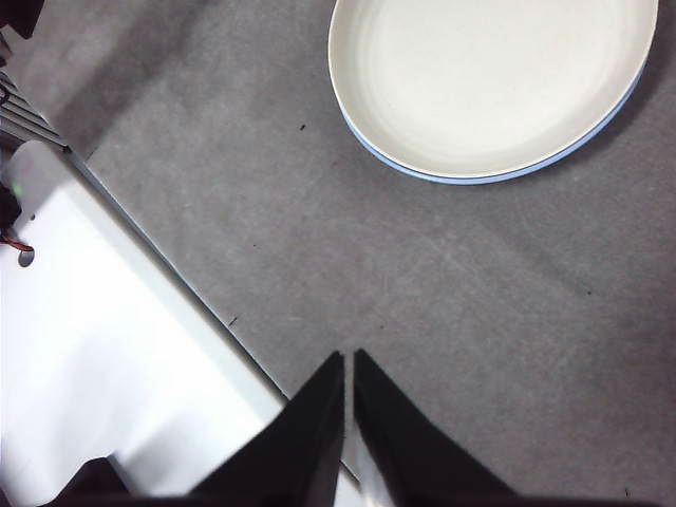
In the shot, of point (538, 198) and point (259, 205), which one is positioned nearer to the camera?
point (538, 198)

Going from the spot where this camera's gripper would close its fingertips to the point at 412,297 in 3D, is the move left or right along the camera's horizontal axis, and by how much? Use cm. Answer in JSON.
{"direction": "right", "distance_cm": 4.3}

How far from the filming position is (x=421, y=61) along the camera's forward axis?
341 mm

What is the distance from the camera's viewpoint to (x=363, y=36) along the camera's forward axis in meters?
0.36

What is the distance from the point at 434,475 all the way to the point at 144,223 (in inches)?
15.13

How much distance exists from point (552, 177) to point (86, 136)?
0.41m

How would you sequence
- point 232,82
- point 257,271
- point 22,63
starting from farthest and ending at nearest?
point 22,63 > point 232,82 > point 257,271

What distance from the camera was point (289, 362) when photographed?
334 mm

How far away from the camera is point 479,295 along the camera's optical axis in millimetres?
302

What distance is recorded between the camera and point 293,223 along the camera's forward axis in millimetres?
357

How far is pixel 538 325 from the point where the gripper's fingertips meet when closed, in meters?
0.20

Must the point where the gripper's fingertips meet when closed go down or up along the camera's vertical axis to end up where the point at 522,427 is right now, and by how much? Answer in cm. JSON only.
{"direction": "down", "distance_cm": 7.2}

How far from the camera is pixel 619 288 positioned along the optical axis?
0.28m

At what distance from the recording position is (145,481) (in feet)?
1.14

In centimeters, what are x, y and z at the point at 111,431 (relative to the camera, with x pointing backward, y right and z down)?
(-36.5, -17.9, 13.7)

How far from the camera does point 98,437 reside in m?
0.37

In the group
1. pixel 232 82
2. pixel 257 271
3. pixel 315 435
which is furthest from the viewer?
pixel 232 82

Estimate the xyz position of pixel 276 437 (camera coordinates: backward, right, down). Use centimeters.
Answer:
(-8.1, -1.2, 3.1)

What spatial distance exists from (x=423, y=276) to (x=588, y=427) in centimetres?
12.7

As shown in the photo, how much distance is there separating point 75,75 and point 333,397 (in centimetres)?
49.9

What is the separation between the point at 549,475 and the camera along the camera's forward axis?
269mm

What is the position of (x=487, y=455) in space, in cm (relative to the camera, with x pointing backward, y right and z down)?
(-28.2, 8.3, 12.0)

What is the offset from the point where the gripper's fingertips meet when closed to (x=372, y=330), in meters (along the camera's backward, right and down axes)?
(-0.197, 0.016, 0.023)

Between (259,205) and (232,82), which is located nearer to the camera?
(259,205)

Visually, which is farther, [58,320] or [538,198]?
[58,320]

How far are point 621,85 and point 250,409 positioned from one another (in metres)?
0.31

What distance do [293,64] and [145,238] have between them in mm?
189
